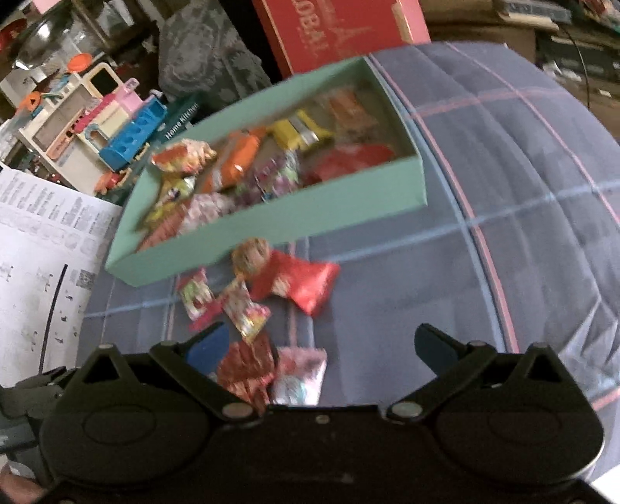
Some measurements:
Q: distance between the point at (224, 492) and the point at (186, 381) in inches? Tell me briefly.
Looks like 1.4 inches.
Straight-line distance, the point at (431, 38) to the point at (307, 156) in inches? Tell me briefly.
The distance is about 19.5 inches.
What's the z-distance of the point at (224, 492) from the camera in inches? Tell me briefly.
1.3 inches or so.
